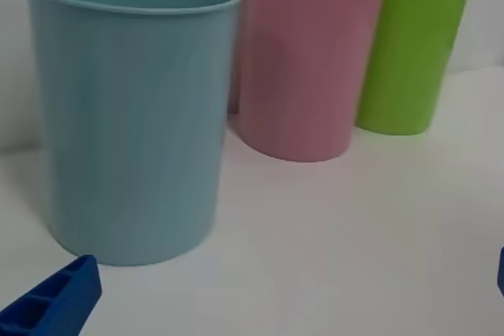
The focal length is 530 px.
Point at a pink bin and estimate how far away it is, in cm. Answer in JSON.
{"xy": [306, 53], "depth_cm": 56.8}
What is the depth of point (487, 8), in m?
0.948
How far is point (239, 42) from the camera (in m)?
0.638
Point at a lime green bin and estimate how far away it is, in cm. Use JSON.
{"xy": [412, 38], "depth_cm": 65.9}
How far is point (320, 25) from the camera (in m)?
0.555
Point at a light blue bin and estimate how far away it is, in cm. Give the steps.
Pixel: (130, 107)
Edge pixels: (41, 113), (225, 113)
Size in the image = 225 − 41 = 184 px
Physical size ≈ 14.0 cm
Depth = focal length × physical size / size in the image = 530 × 14.0 / 184 = 40.3 cm
